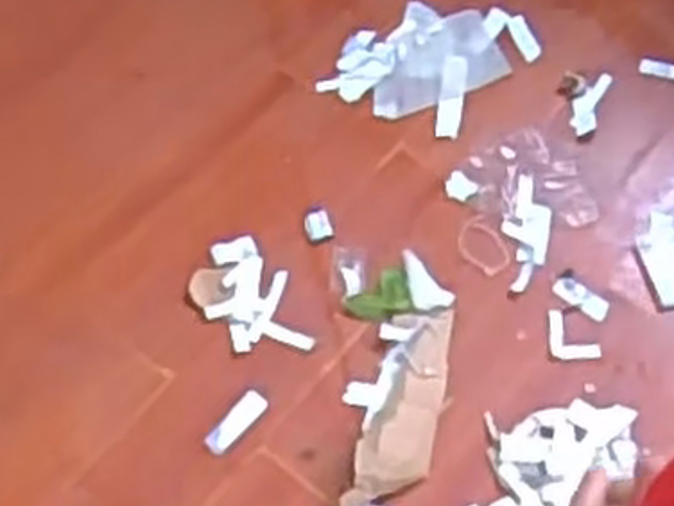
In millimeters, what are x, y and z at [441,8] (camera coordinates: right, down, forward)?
(142, -334, 1753)

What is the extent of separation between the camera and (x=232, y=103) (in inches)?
66.23

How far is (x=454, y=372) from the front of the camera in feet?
4.911

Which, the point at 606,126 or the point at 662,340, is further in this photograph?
the point at 606,126

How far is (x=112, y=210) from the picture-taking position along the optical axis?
5.336ft

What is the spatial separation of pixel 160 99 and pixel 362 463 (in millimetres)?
560

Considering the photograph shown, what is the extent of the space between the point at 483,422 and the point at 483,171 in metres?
0.330

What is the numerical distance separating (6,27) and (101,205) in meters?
0.330

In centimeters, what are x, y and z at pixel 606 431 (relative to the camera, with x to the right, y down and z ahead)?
(30.3, 20.1, 145.0)

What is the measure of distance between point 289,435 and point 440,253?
0.277 m

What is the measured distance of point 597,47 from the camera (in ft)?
5.671

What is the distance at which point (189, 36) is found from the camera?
1.737 meters

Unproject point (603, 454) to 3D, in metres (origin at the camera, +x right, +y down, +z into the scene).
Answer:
(0.296, 0.225, 1.436)

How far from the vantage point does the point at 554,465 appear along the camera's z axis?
56.49 inches

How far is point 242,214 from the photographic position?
1.624 metres

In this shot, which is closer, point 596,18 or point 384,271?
point 384,271

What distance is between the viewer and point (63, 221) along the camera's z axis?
161.7 centimetres

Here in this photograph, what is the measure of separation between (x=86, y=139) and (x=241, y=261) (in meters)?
0.268

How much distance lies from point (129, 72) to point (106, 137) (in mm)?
96

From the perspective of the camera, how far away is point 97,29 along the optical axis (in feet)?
5.800

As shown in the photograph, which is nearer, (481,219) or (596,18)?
(481,219)
